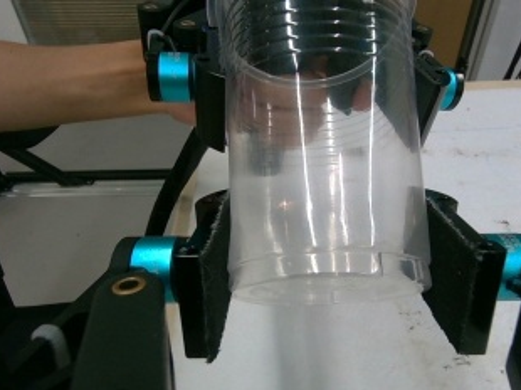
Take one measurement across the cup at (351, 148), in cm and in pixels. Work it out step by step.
Real size ≈ 4.7 cm
Endpoints: (229, 154), (419, 146)
Size in pixels = √((419 − 229)² + (154 − 146)²) = 190 px
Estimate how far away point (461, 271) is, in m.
0.080
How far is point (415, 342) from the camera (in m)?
0.212
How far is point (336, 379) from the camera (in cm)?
19.5
